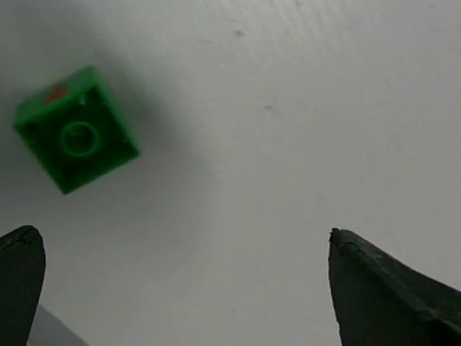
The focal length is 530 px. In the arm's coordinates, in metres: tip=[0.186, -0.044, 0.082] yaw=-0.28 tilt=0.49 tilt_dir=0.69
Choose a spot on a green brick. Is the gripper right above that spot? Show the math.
Green brick: at (71, 125)
Going straight down, the gripper lands at: (138, 141)
Error right in the picture ≈ -0.026 m
Error up in the picture ≈ 0.018 m
Picture right, in the arm's axes = (cos(yaw), sin(yaw)) = (cos(-0.28), sin(-0.28)) = (0.961, -0.276)
Picture up, in the arm's axes = (-sin(yaw), cos(yaw)) = (0.276, 0.961)
Move = error right * picture right + error up * picture up = -0.026 * (0.961, -0.276) + 0.018 * (0.276, 0.961) = (-0.020, 0.024) m
New position = tip + move = (0.186, -0.044) + (-0.020, 0.024) = (0.166, -0.020) m
Distance to move = sqrt((-0.020)^2 + 0.024^2) = 0.031 m
Lined up (within 0.02 m)? 0.031 >= 0.02, so no
